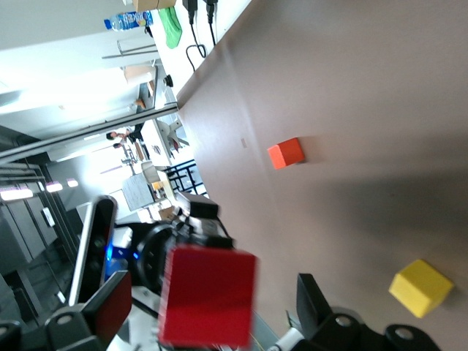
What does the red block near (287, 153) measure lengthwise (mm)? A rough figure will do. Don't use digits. sixty-six millimetres
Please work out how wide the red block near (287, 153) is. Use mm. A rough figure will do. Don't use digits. forty-six millimetres
